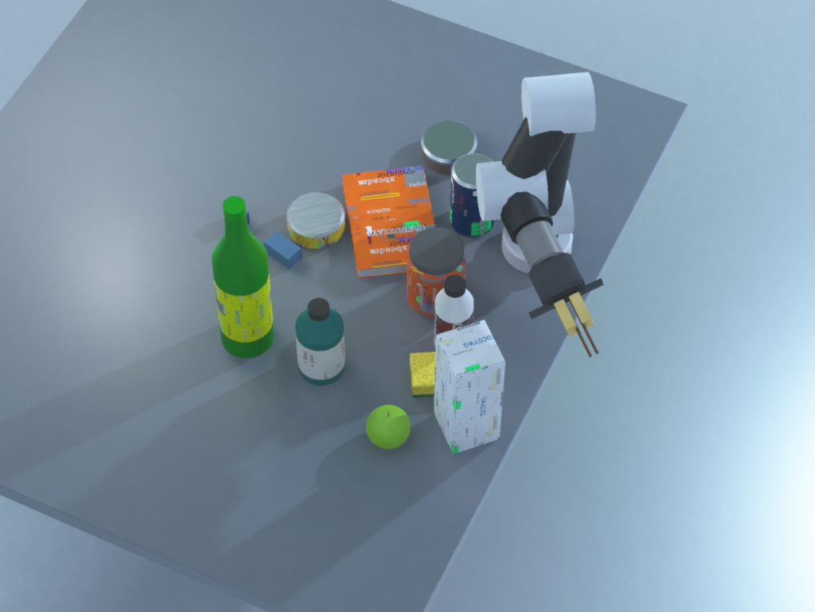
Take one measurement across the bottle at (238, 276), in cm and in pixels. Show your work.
True size ~ 7.3 cm
Opposite edges: (214, 280), (268, 273)
Apparent size = sqrt((268 - 214)**2 + (280 - 273)**2) = 54 px
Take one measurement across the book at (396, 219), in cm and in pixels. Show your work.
True size ~ 12.3 cm
Opposite edges: (350, 227), (432, 214)
Apparent size = sqrt((432 - 350)**2 + (227 - 214)**2) = 83 px
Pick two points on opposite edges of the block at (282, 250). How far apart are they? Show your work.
True size ~ 5.6 cm
Opposite edges: (267, 239), (297, 260)
Apparent size = sqrt((297 - 267)**2 + (260 - 239)**2) = 37 px
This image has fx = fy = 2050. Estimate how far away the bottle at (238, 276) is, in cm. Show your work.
Depth = focal length * true size / apparent size = 2050 * 7.3 / 54 = 277.1 cm
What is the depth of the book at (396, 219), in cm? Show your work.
Depth = focal length * true size / apparent size = 2050 * 12.3 / 83 = 303.8 cm
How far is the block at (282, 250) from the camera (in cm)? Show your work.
Depth = focal length * true size / apparent size = 2050 * 5.6 / 37 = 310.3 cm
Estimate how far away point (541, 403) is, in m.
3.576
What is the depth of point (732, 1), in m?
4.141
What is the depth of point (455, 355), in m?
2.674
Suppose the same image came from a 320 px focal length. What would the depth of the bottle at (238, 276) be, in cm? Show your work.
Depth = focal length * true size / apparent size = 320 * 7.3 / 54 = 43.3 cm
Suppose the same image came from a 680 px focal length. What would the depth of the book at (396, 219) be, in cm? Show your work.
Depth = focal length * true size / apparent size = 680 * 12.3 / 83 = 100.8 cm
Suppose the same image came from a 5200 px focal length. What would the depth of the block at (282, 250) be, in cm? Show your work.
Depth = focal length * true size / apparent size = 5200 * 5.6 / 37 = 787.0 cm
